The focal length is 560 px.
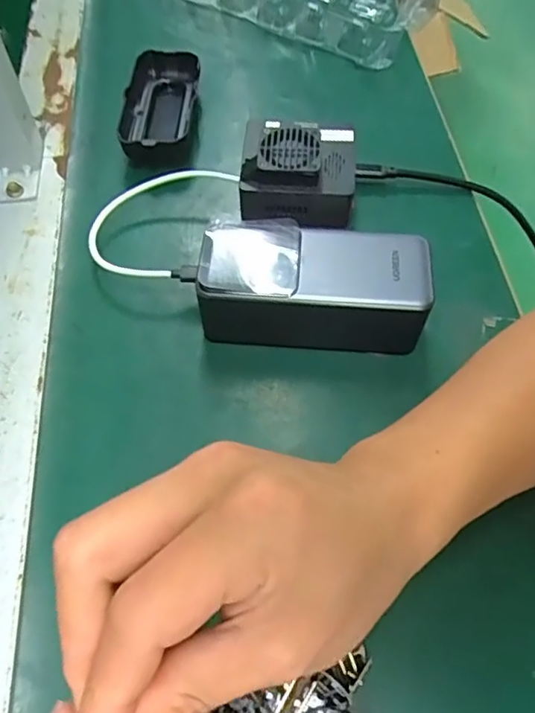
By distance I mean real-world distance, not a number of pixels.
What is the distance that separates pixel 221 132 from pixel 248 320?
0.638 ft

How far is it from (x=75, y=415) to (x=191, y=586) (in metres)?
0.200

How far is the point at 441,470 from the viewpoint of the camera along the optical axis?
21.3cm

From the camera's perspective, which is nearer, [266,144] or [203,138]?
[266,144]

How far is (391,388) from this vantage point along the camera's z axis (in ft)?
1.106

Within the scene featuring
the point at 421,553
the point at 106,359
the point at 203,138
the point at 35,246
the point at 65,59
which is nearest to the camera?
the point at 421,553

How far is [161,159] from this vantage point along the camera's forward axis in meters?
0.418

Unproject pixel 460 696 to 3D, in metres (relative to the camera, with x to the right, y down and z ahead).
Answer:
(0.088, 0.155, 0.256)

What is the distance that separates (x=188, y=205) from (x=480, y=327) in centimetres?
22.0

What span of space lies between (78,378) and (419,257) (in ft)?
0.685

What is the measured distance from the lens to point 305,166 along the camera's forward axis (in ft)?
1.169

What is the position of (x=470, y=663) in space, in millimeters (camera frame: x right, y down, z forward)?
(95, 144, 263)

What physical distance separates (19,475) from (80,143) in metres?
0.259

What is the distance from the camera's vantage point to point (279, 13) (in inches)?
19.12

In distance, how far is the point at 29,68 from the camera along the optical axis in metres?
0.469

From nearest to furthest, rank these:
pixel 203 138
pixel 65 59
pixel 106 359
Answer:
pixel 106 359, pixel 203 138, pixel 65 59

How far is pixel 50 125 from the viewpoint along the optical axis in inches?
17.15

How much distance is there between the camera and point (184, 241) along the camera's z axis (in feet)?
1.272

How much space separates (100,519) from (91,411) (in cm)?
17.4

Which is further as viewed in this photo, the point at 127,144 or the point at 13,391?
the point at 127,144

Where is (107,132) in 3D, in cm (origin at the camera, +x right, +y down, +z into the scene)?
(-12.2, -17.1, 42.9)

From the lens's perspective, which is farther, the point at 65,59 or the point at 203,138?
the point at 65,59

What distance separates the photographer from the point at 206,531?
5.90 inches
